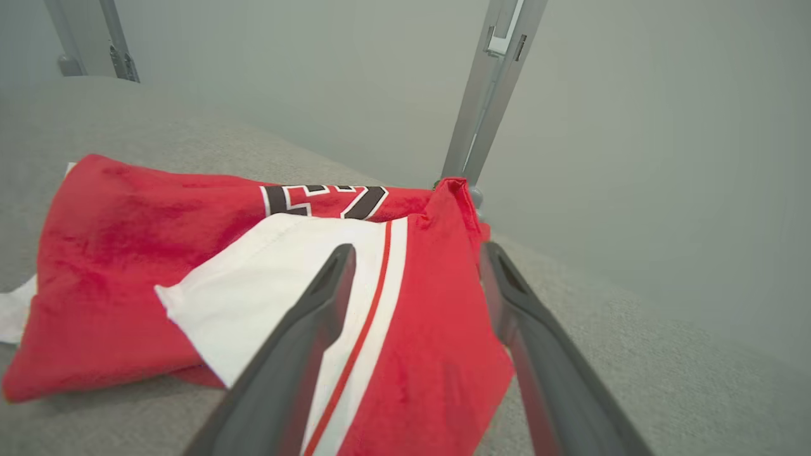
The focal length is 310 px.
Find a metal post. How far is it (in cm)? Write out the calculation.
Position in the image: (488, 82)
Opposite edges: (468, 79), (511, 95)
Apparent size = √((511 - 468)² + (95 - 79)²) = 46 px
Actual size ≈ 6.8 cm
Depth = focal length · actual size / apparent size = 310 · 6.8 / 46 = 45.8 cm
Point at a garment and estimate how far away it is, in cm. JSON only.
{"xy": [127, 240], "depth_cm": 15.9}
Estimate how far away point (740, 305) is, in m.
0.45
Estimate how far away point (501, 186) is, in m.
0.53
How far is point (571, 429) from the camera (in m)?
0.06
